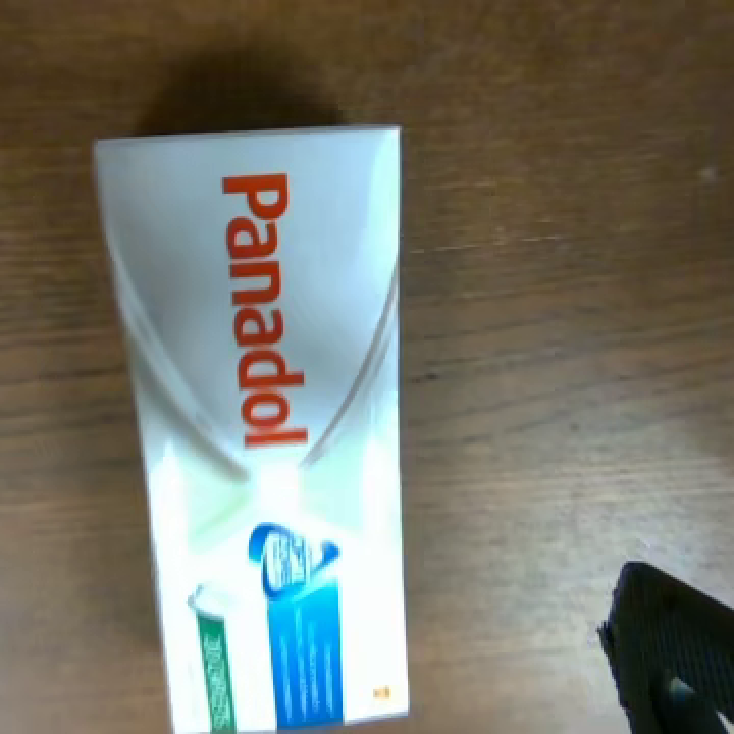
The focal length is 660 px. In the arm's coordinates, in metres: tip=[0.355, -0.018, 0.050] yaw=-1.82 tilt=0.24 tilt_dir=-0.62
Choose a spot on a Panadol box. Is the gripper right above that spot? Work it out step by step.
Panadol box: at (261, 408)
Spot straight below the gripper: (276, 511)
Offset right in the image ≈ -0.002 m
Offset up in the image ≈ 0.021 m
Image right, in the arm's axes = (cos(yaw), sin(yaw)) = (cos(-1.82), sin(-1.82)) = (-0.247, -0.969)
Image up, in the arm's axes = (-sin(yaw), cos(yaw)) = (0.969, -0.247)
Move = offset right × image right + offset up × image up = -0.002 × (-0.247, -0.969) + 0.021 × (0.969, -0.247) = (0.021, -0.003) m
New position = tip + move = (0.355, -0.018) + (0.021, -0.003) = (0.376, -0.021) m
Distance to move = √(0.021² + (-0.003)²) = 0.021 m
Lined up (within 0.02 m)? 0.021 ≥ 0.02, so no
